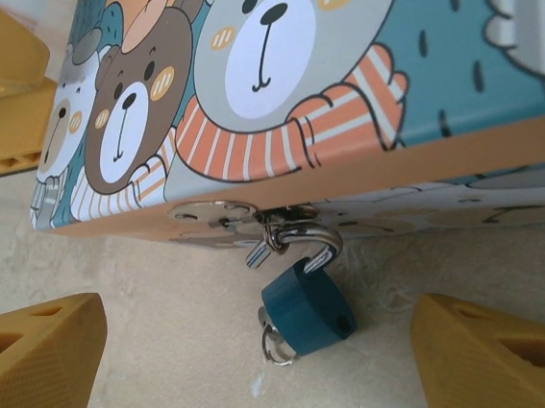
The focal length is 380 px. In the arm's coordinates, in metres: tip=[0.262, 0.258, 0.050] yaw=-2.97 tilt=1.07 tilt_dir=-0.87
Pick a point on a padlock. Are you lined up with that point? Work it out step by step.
Padlock: at (308, 310)
Where the gripper would land if lowered vertically: (297, 313)
Error right in the image: about 0.003 m
Error up in the image: about 0.000 m
Image right, in the arm's axes = (cos(yaw), sin(yaw)) = (cos(-2.97), sin(-2.97)) = (-0.985, -0.171)
Image up, in the arm's axes = (-sin(yaw), cos(yaw)) = (0.171, -0.985)
Move = error right * image right + error up * image up = 0.003 * (-0.985, -0.171) + 0.000 * (0.171, -0.985) = (-0.003, -0.001) m
Target = tip + move = (0.262, 0.258) + (-0.003, -0.001) = (0.259, 0.257) m
Length of the move = sqrt((-0.003)^2 + (-0.001)^2) = 0.003 m
Lined up (within 0.02 m)? 0.003 < 0.02, so yes
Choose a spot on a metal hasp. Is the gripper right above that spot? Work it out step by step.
Metal hasp: at (211, 213)
Where the gripper would land if lowered vertically: (297, 313)
Error right in the image: about 0.009 m, ignoring height (the point only appears left of the landing spot because of the viewpoint)
Error up in the image: about 0.019 m
Image right, in the arm's axes = (cos(yaw), sin(yaw)) = (cos(-2.97), sin(-2.97)) = (-0.985, -0.171)
Image up, in the arm's axes = (-sin(yaw), cos(yaw)) = (0.171, -0.985)
Move = error right * image right + error up * image up = 0.009 * (-0.985, -0.171) + 0.019 * (0.171, -0.985) = (-0.006, -0.020) m
Target = tip + move = (0.262, 0.258) + (-0.006, -0.020) = (0.256, 0.238) m
Length of the move = sqrt((-0.006)^2 + (-0.020)^2) = 0.021 m
Lined up (within 0.02 m)? 0.021 >= 0.02, so no
